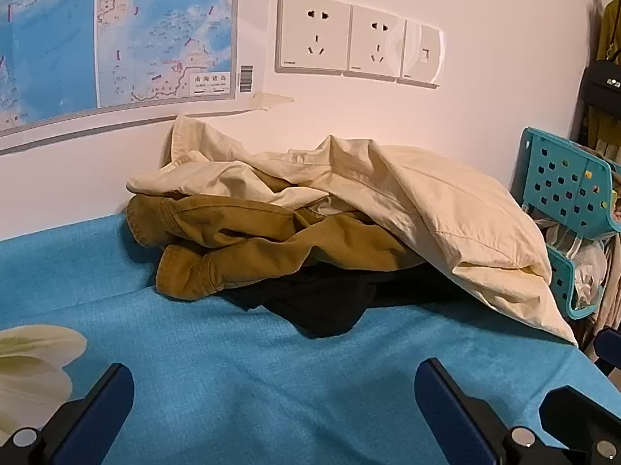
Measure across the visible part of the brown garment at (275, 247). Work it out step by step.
Actual size ≈ 21.6 cm
Edge pixels: (163, 247), (408, 247)
Size in the image = 408 - 163 = 245 px
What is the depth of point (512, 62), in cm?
51.8
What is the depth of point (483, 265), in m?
0.250
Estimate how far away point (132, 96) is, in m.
0.323
